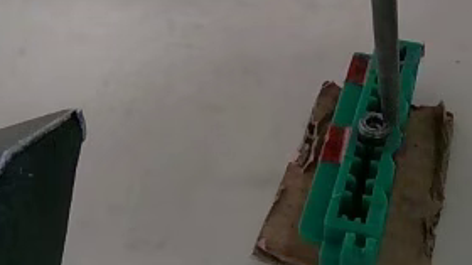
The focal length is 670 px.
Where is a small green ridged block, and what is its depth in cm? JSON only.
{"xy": [346, 210], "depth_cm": 10.1}
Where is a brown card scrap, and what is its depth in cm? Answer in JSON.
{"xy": [417, 203], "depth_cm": 11.0}
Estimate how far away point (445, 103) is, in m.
0.129
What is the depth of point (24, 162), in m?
0.081
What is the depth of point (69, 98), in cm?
13.8
